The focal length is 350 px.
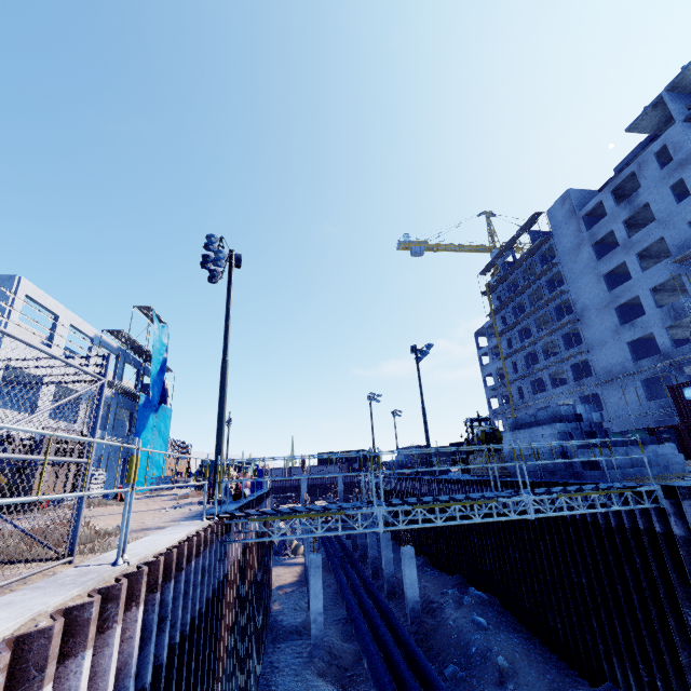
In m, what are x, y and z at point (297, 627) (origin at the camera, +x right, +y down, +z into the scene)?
(-2.66, 15.64, 19.14)

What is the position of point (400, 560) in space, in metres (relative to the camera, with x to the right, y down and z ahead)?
(4.69, 18.51, 29.69)

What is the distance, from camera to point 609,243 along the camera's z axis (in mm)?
40688

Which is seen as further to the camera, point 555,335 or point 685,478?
point 555,335

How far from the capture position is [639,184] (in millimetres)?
37438

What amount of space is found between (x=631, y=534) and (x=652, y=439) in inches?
220

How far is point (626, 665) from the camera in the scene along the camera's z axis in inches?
421

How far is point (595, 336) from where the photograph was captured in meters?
39.5

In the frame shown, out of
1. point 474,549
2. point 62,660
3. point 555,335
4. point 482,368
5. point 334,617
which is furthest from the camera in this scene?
point 482,368

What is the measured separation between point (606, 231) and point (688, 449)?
82.9 ft

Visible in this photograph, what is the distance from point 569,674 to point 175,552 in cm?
1609

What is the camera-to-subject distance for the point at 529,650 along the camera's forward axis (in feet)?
46.0

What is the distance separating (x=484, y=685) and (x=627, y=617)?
6045 mm

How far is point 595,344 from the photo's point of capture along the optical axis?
3953cm

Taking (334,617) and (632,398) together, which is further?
(632,398)

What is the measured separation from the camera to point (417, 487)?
2934 cm

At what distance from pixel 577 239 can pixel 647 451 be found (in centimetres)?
3741

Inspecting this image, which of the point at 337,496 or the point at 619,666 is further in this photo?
the point at 337,496

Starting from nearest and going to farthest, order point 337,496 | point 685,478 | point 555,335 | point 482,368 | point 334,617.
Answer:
point 685,478 < point 334,617 < point 555,335 < point 337,496 < point 482,368

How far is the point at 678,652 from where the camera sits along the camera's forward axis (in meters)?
9.38

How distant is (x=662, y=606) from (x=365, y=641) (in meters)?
10.9

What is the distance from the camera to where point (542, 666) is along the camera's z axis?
43.2ft

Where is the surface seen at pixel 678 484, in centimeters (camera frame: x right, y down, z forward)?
(955, 398, 991)
